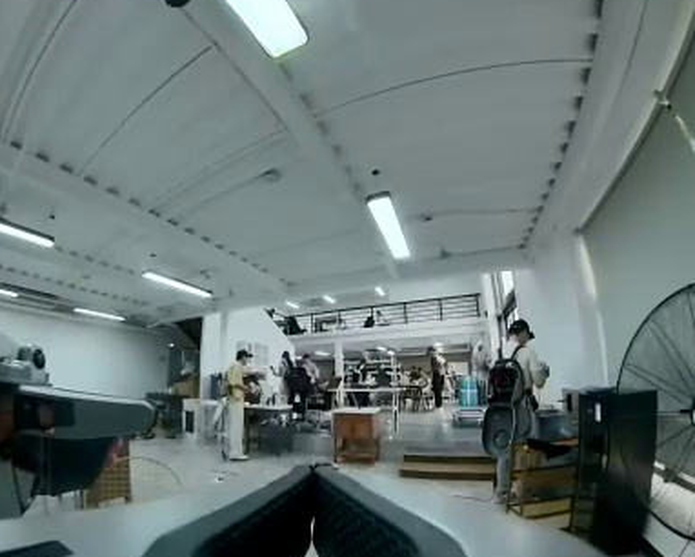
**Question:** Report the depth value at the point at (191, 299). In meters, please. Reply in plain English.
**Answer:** From the viewpoint of this photo, the point at (191, 299) is 5.34 metres away.

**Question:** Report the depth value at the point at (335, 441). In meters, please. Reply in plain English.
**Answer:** From the viewpoint of this photo, the point at (335, 441) is 3.72 metres away.

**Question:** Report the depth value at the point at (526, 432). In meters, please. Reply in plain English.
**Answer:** From the viewpoint of this photo, the point at (526, 432) is 2.02 metres away.

